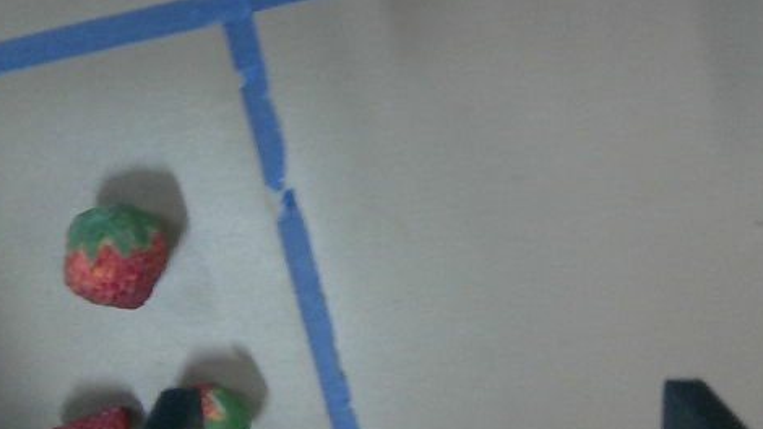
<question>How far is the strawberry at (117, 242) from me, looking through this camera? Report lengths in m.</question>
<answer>0.230</answer>
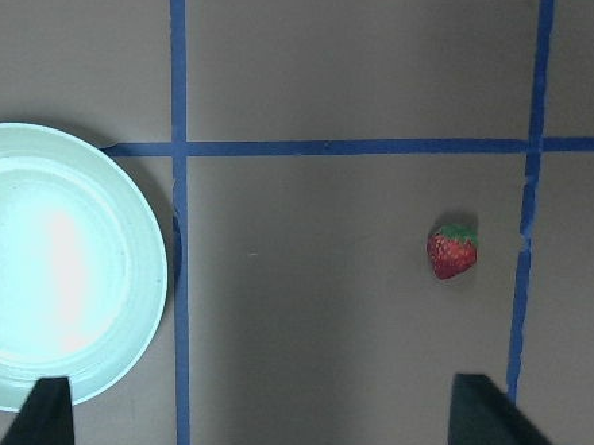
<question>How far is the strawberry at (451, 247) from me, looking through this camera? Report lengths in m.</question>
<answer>0.406</answer>
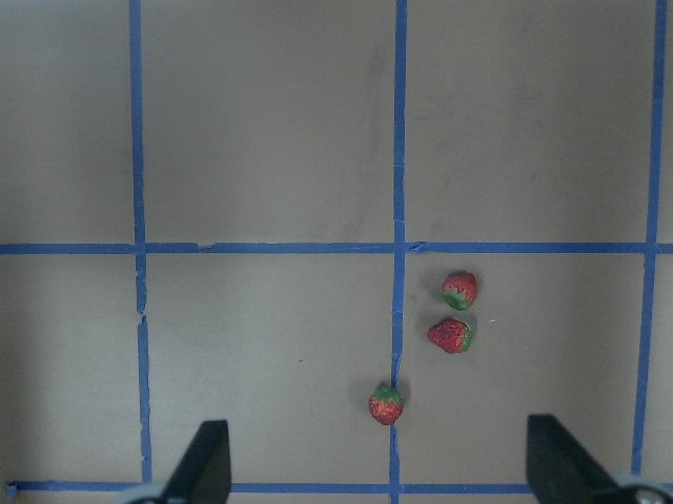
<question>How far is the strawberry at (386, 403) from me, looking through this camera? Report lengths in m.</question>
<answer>0.442</answer>
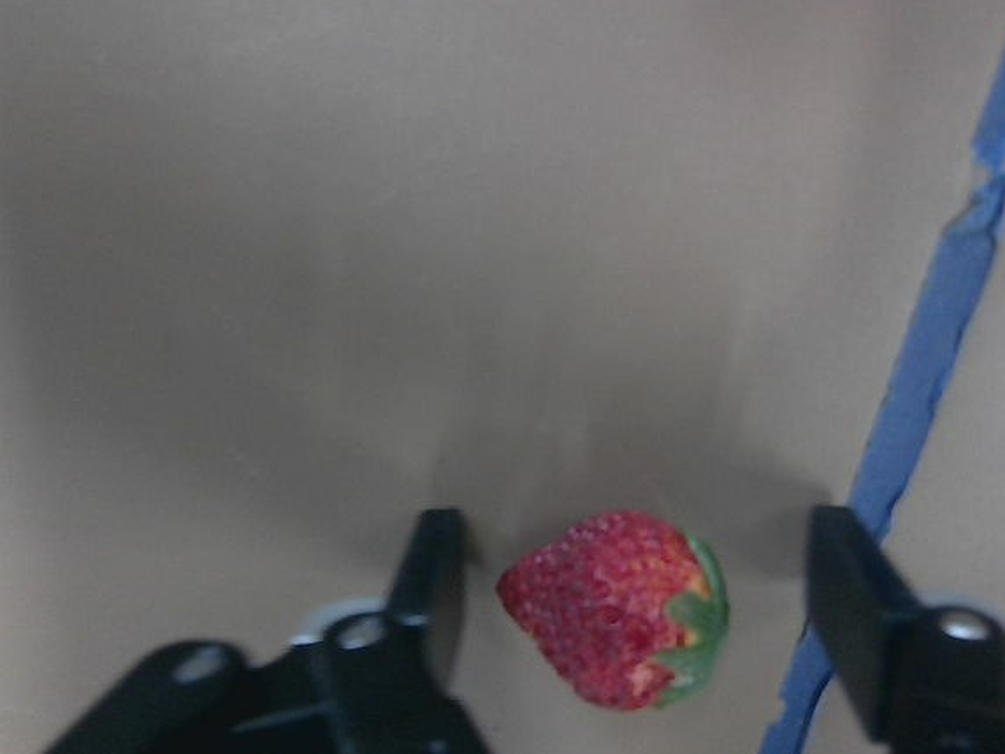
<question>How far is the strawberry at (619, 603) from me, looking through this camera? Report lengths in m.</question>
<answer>0.125</answer>
